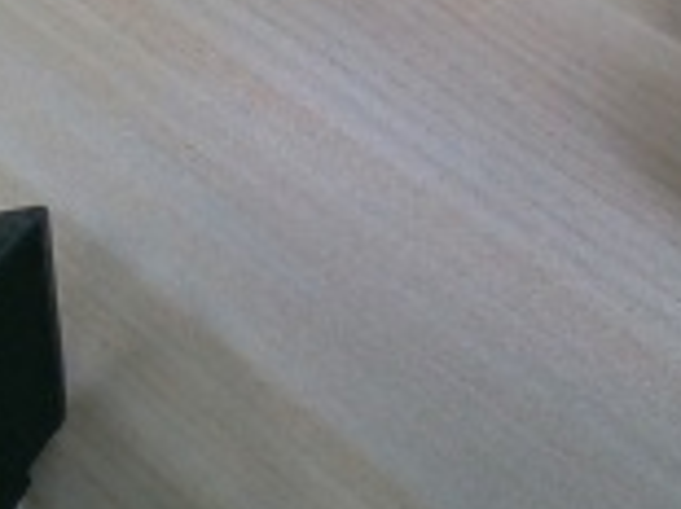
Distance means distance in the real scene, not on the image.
Find the distance between point column 467, row 41 and point column 353, row 283. Tell me briefly. -> Close to 3.5 cm.
Tell me if the worktop seen at column 248, row 89 is beyond 20 cm from the camera. -> No.
Straight-line distance, point column 525, row 111 to point column 318, row 287? Tell me briefly. -> That's roughly 3.3 cm.
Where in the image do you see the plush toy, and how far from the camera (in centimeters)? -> I'd need a view that shows the plush toy, and this one doesn't.
